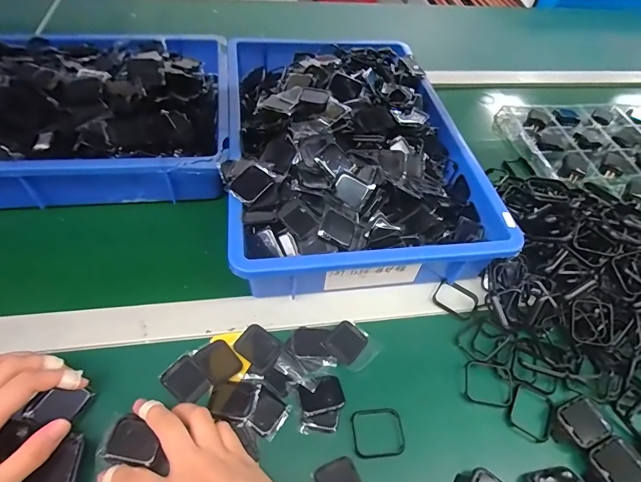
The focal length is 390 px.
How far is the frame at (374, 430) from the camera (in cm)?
33.6
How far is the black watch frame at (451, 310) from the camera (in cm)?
42.5
